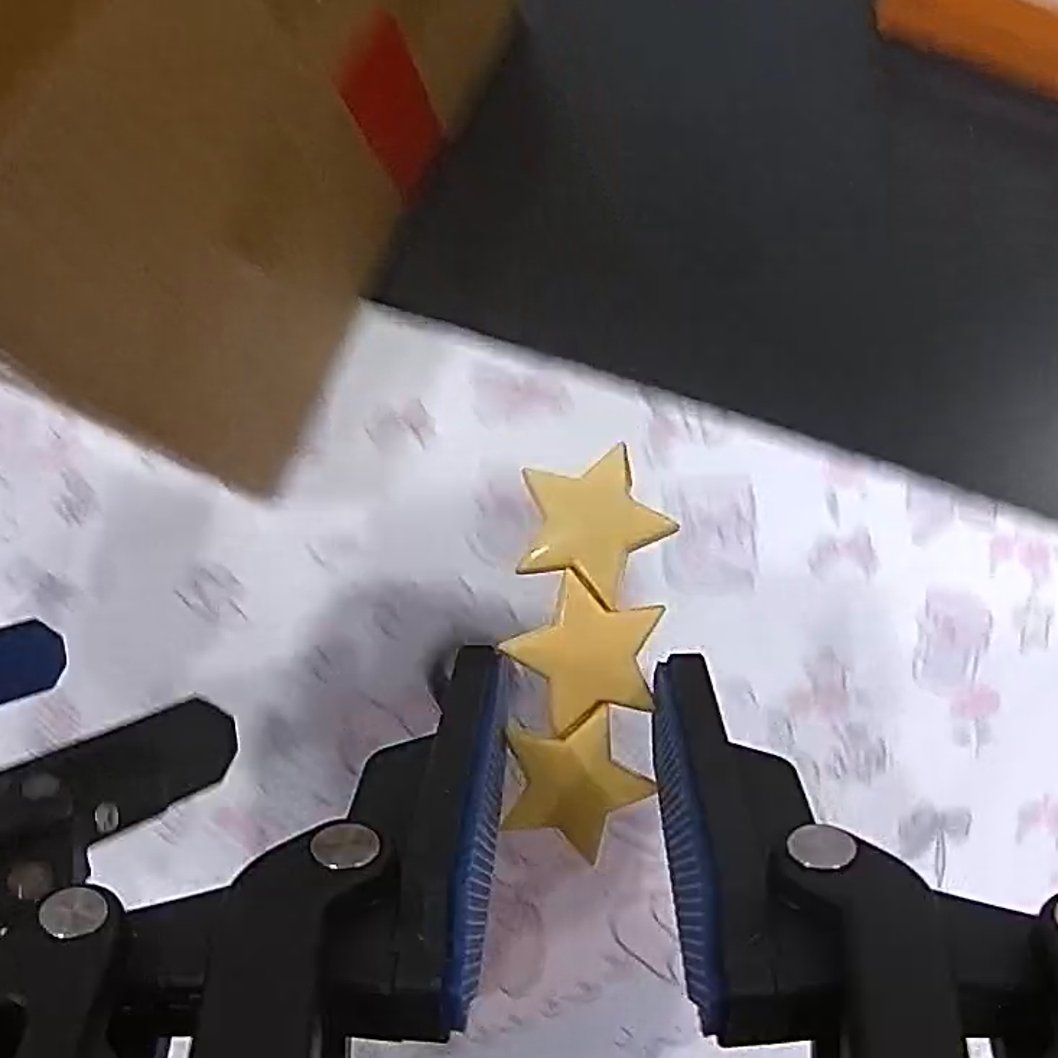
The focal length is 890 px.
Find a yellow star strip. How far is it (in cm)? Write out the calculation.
Location: (593, 523)
Edges: (593, 592), (603, 454)
Span in pixels = √((603 - 593)² + (592 - 454)²) = 138 px
Actual span ≈ 2.0 cm
Distance = focal length · actual span / span in pixels = 890 · 2.0 / 138 = 12.9 cm
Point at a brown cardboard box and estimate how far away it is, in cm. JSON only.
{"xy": [104, 93], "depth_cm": 20.1}
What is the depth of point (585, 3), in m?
0.44
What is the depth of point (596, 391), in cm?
37.9
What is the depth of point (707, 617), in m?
0.35
